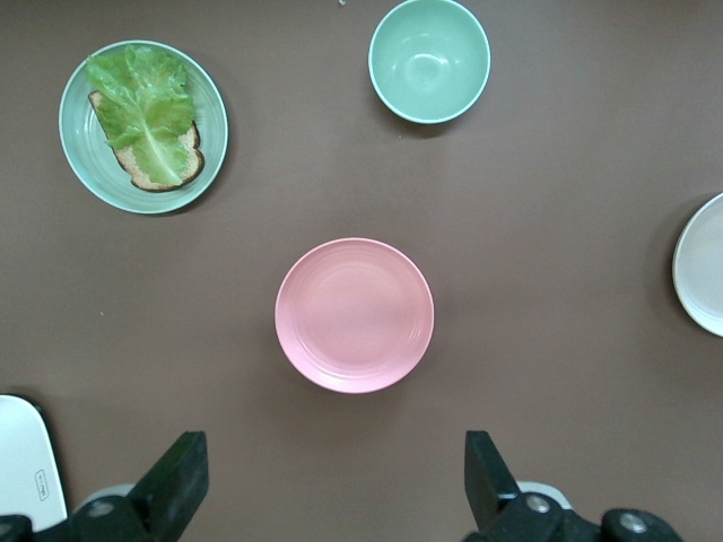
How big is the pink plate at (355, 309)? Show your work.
Real size ~ 19.6 cm
Opposite edges: (276, 315), (433, 315)
Apparent size = 433 - 276 = 157 px
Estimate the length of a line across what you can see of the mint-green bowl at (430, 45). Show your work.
Real size ~ 13.7 cm
Opposite edges: (368, 62), (489, 62)
Apparent size = 489 - 368 = 121 px
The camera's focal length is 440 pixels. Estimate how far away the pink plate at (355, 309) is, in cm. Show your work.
Distance = focal length * real size / apparent size = 440 * 19.6 / 157 = 54.9 cm
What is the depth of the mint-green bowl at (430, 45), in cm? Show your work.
Distance = focal length * real size / apparent size = 440 * 13.7 / 121 = 49.8 cm
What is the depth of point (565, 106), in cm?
53.4
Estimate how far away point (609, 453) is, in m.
0.59
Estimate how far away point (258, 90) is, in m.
0.53
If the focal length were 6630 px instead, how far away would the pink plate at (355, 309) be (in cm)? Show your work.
Distance = focal length * real size / apparent size = 6630 * 19.6 / 157 = 827.7 cm
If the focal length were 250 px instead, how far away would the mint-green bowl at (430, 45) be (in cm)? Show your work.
Distance = focal length * real size / apparent size = 250 * 13.7 / 121 = 28.3 cm
